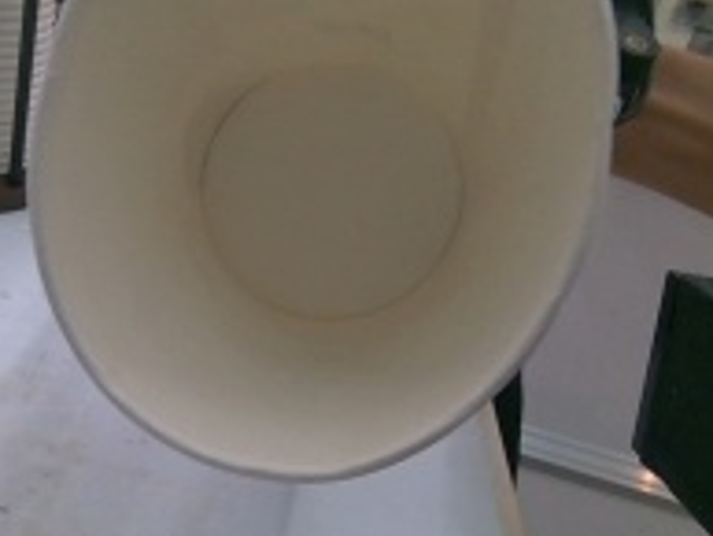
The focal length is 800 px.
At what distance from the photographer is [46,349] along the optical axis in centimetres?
28.1

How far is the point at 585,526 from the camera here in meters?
1.296

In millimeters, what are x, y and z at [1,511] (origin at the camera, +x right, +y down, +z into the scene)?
(-101, 70, 213)

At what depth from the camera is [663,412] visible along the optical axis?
0.103m

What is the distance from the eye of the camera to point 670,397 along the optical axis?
0.334 ft

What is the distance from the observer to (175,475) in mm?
247

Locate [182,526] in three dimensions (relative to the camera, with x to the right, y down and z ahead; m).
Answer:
(-0.051, 0.076, 0.229)

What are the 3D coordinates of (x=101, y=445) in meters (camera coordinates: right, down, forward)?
(-0.082, 0.057, 0.247)

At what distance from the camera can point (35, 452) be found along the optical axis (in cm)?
23.6

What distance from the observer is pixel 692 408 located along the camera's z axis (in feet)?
0.322

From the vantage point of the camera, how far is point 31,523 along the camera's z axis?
0.698 ft

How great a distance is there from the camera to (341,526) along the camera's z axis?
9.84 inches
